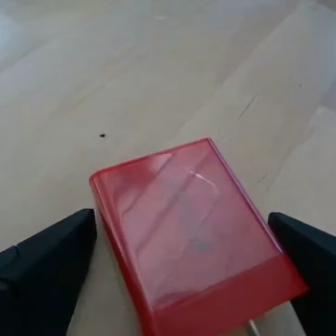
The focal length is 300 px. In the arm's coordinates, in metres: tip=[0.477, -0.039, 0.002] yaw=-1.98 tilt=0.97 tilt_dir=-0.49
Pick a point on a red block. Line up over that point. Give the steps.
Red block: at (191, 232)
Spot straight below the gripper: (178, 223)
Error right in the image ≈ -0.001 m
Error up in the image ≈ -0.012 m
Image right, in the arm's axes = (cos(yaw), sin(yaw)) = (cos(-1.98), sin(-1.98)) = (-0.398, -0.917)
Image up, in the arm's axes = (-sin(yaw), cos(yaw)) = (0.917, -0.398)
Move = error right × image right + error up × image up = -0.001 × (-0.398, -0.917) + (-0.012) × (0.917, -0.398) = (-0.011, 0.006) m
Target = tip + move = (0.477, -0.039) + (-0.011, 0.006) = (0.466, -0.033) m
Distance to move = √((-0.011)² + 0.006²) = 0.013 m
Lined up before the move (within 0.02 m)? 0.013 < 0.02, so yes
